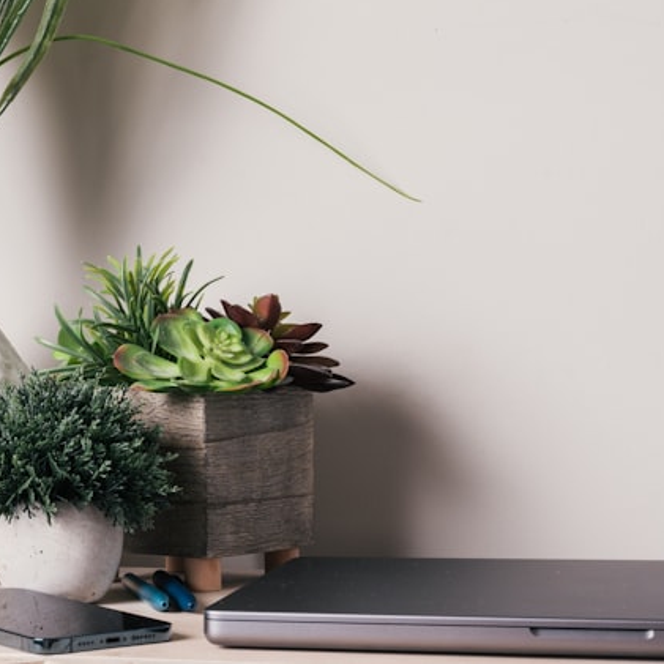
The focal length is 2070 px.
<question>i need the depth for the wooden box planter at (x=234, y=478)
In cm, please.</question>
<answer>It's about 100.4cm away.</answer>
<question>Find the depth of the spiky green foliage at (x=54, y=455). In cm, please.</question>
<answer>93.2cm or so.</answer>
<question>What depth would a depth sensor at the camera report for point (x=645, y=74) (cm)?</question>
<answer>Roughly 111.9cm.</answer>
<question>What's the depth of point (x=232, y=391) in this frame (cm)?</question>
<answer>The depth is 100.8cm.</answer>
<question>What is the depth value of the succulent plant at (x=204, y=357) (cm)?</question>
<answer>The depth is 100.0cm.</answer>
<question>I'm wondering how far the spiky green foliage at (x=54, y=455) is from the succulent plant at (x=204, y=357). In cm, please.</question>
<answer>They're about 10.0cm apart.</answer>
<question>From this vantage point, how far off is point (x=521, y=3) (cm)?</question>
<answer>Maybe 114.0cm.</answer>
